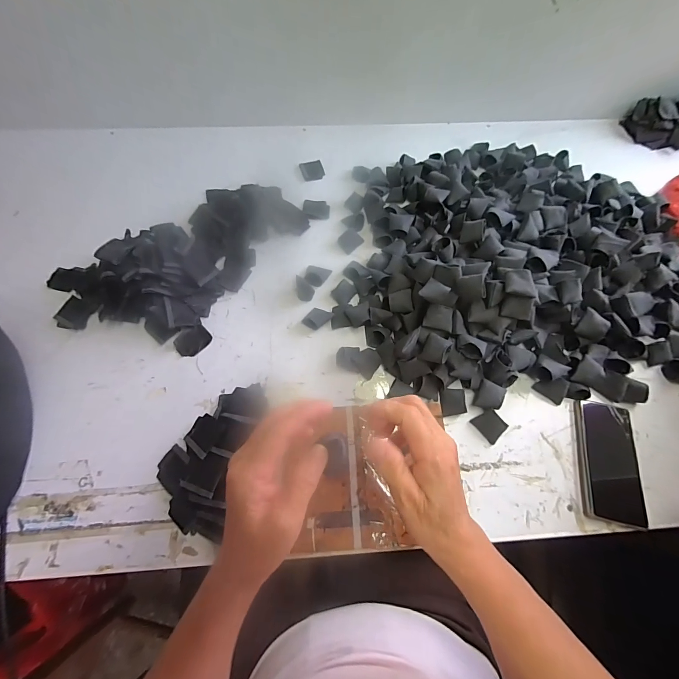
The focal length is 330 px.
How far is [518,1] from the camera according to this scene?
25.42 inches

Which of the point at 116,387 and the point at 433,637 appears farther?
the point at 116,387

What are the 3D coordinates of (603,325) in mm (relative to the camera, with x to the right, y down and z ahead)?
(397, -21, 495)

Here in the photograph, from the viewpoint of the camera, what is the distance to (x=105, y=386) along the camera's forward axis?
0.494 m

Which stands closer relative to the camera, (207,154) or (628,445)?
(628,445)

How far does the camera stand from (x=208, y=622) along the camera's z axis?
221 millimetres

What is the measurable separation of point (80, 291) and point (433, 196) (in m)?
0.648

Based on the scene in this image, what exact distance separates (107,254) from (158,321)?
0.123m

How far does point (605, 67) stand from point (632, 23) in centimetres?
7.3

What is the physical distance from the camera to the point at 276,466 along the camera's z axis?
0.221m

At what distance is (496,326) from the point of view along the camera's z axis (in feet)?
1.585

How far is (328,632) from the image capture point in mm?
360

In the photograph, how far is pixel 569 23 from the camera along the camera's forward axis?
0.649 m

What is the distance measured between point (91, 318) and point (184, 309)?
16.0cm

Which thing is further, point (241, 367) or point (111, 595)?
point (111, 595)

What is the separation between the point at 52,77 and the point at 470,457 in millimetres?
1839

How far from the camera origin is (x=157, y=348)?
20.62 inches

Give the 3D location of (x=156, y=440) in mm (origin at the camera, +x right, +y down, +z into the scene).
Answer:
(-261, 143, 468)

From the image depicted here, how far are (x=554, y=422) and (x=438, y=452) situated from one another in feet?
1.199

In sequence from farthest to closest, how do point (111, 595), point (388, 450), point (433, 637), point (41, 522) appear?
1. point (111, 595)
2. point (41, 522)
3. point (433, 637)
4. point (388, 450)

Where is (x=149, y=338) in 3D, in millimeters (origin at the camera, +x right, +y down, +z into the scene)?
(-307, -2, 530)

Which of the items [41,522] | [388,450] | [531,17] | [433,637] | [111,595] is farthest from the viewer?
[111,595]

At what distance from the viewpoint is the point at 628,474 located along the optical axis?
1.511ft
